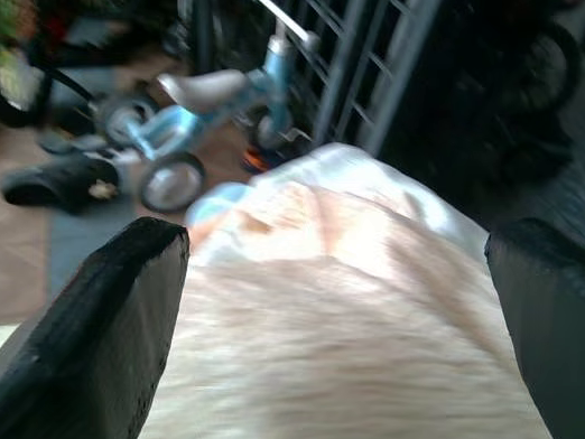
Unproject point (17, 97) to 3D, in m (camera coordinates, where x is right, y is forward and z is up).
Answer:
(-0.740, 1.228, 0.328)

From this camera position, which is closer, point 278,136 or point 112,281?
point 112,281

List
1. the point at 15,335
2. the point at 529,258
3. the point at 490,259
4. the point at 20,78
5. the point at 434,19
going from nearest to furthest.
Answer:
the point at 15,335 < the point at 529,258 < the point at 490,259 < the point at 434,19 < the point at 20,78

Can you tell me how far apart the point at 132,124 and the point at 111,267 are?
1273 mm

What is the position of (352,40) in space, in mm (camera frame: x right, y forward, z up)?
(145, 1095, 436)

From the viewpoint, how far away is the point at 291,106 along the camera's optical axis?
4.494 feet

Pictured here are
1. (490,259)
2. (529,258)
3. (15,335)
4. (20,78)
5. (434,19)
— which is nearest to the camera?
(15,335)

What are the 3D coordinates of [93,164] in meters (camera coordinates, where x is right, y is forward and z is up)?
(-0.486, 1.118, 0.136)

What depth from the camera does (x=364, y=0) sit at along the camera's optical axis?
1035mm

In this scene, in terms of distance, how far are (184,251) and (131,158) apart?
128.7 cm

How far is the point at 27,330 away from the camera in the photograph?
0.062 meters

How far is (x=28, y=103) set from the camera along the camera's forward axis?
4.108 ft

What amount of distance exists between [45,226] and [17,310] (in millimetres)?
227

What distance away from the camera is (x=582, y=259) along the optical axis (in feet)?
0.242

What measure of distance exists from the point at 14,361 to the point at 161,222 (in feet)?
0.134

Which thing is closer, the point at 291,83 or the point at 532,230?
the point at 532,230

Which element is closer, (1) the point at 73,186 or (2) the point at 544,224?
(2) the point at 544,224

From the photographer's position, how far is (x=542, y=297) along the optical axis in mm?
79

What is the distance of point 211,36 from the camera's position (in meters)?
1.278

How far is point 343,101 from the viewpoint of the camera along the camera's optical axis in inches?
47.45

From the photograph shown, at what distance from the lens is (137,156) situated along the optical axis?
4.293 feet

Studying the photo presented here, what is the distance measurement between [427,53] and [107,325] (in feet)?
3.366

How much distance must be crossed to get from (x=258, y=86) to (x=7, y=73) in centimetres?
64.5
